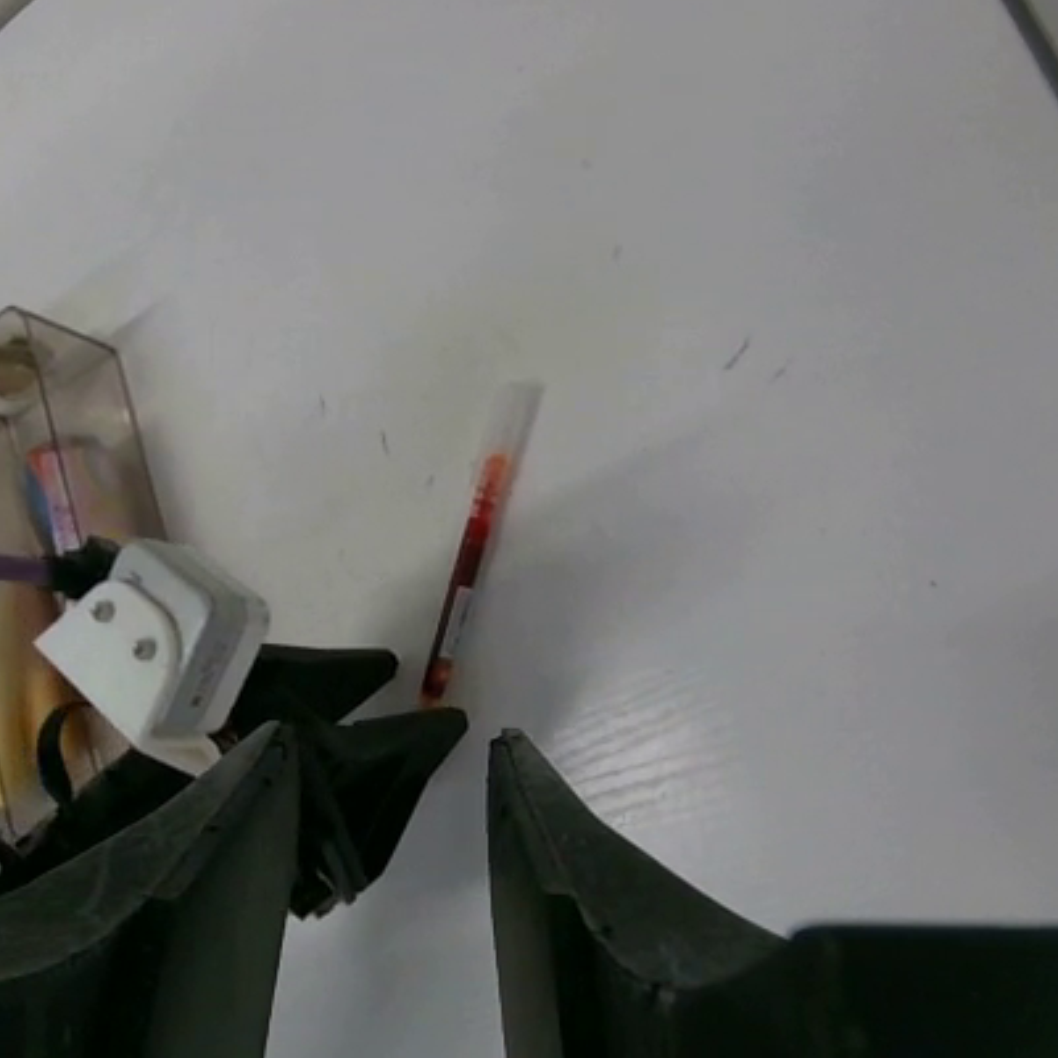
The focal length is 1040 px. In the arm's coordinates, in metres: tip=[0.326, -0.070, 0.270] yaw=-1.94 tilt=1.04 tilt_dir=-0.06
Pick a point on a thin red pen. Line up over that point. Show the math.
Thin red pen: at (515, 412)
Spot straight below the gripper: (740, 727)
Offset right in the picture ~ -0.085 m
Offset up in the picture ~ 0.125 m
Picture right, in the arm's axes = (cos(yaw), sin(yaw)) = (cos(-1.94), sin(-1.94)) = (-0.361, -0.933)
Picture up, in the arm's axes = (-sin(yaw), cos(yaw)) = (0.933, -0.361)
Move = offset right * picture right + offset up * picture up = -0.085 * (-0.361, -0.933) + 0.125 * (0.933, -0.361) = (0.147, 0.034) m
New position = tip + move = (0.326, -0.070) + (0.147, 0.034) = (0.473, -0.036) m
Length of the move = sqrt(0.147**2 + 0.034**2) = 0.151 m
Already lined up (within 0.02 m)? 0.151 >= 0.02, so no
